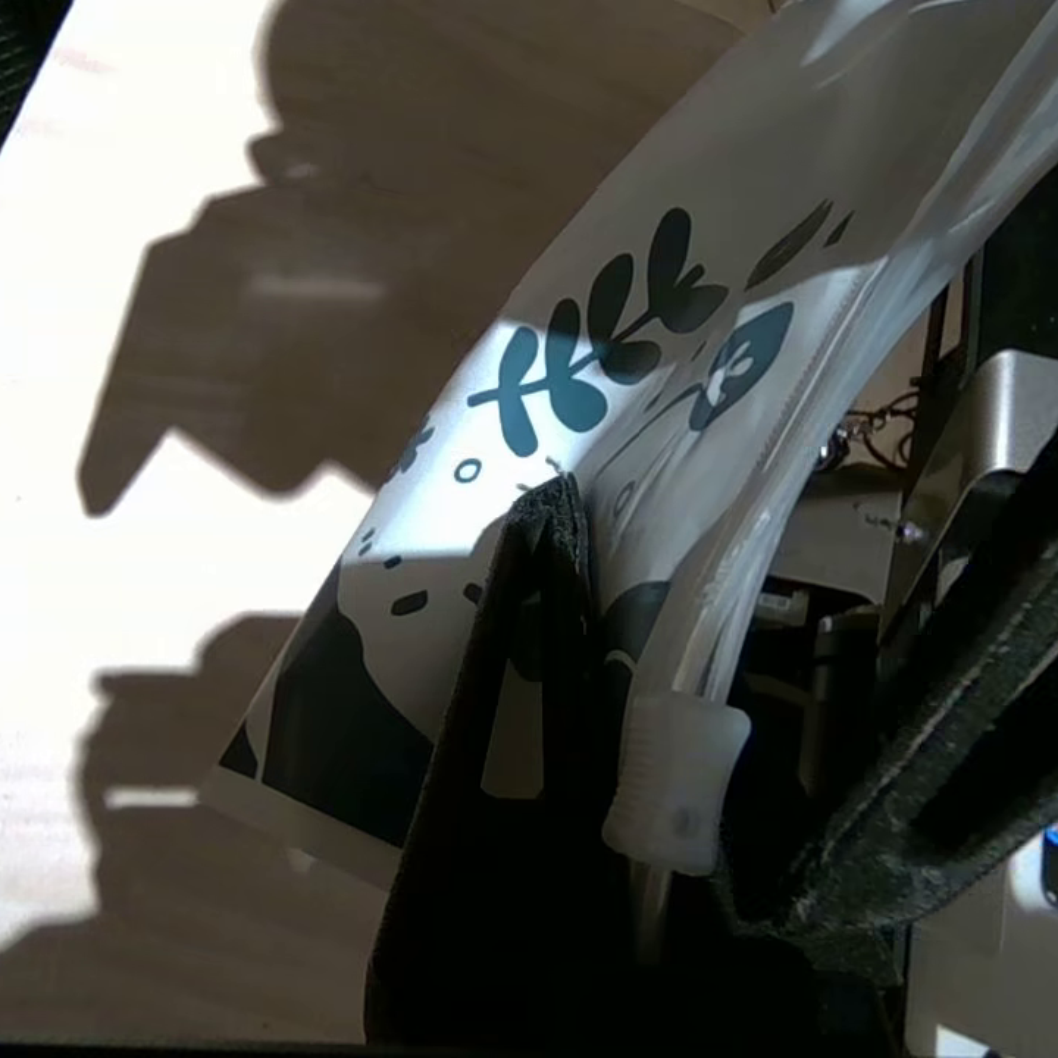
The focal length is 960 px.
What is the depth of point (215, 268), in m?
0.228
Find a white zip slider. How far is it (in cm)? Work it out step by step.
Pixel: (675, 785)
Edge pixels: (651, 867), (695, 695)
Size in pixels = √((695 − 651)² + (867 − 695)²) = 178 px
Actual size ≈ 1.4 cm
Depth = focal length × actual size / size in pixels = 960 × 1.4 / 178 = 7.6 cm
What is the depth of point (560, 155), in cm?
25.6
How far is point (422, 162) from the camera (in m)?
0.246
